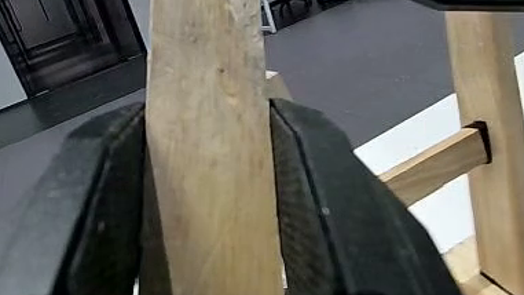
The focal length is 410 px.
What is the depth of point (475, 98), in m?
0.208
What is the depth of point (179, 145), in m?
0.085
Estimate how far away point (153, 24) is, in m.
0.097
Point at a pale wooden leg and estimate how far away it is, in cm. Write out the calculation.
Position in the image: (206, 120)
Edge pixels: (151, 174), (273, 174)
Apparent size = 273 - 151 = 122 px
Physical size ≈ 2.5 cm
Distance from the camera = focal length × physical size / apparent size = 410 × 2.5 / 122 = 8.4 cm
